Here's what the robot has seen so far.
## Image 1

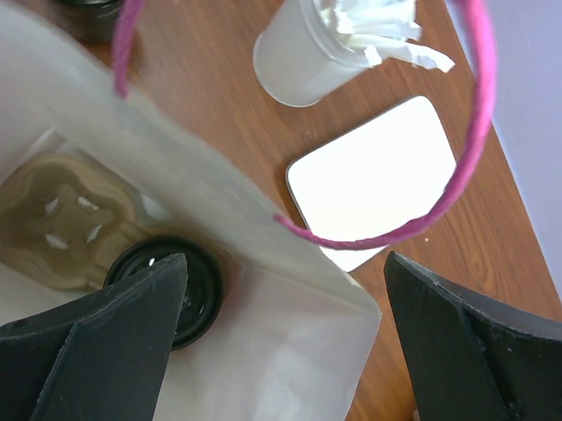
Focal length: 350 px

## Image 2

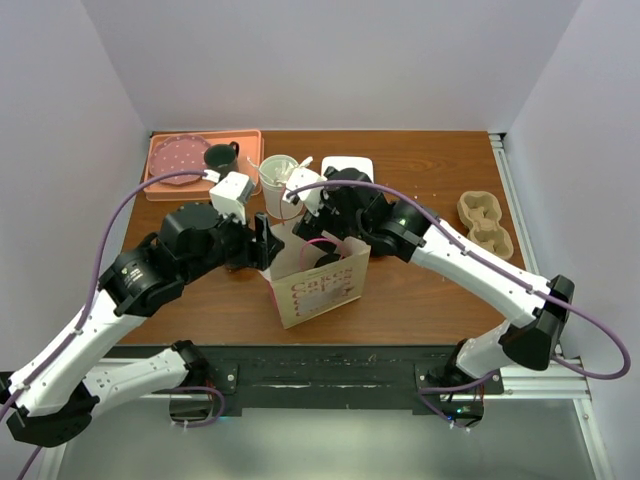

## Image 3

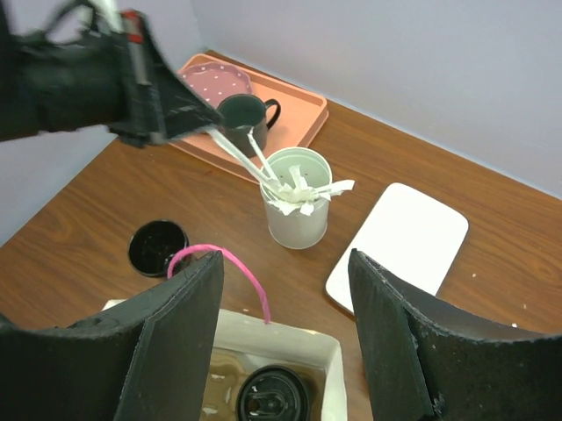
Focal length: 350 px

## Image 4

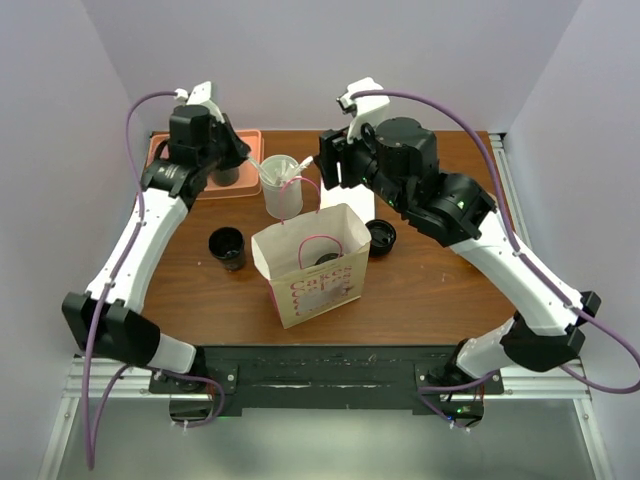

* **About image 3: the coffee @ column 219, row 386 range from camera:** 0.513 meters
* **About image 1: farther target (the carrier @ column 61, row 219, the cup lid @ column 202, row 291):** the carrier
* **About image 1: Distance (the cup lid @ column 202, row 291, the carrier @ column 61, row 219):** 0.176 meters
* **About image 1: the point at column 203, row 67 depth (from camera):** 0.386 meters
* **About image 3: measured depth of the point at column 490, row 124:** 0.601 meters
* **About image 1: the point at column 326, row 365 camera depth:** 0.171 meters
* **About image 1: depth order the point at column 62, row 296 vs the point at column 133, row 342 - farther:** the point at column 62, row 296
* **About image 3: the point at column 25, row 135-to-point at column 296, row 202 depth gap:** 0.227 meters
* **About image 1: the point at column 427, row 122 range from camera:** 0.473 meters
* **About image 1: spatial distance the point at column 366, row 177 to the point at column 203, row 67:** 0.233 meters
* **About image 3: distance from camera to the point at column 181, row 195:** 0.671 meters
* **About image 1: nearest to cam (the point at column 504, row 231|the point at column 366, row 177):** the point at column 366, row 177
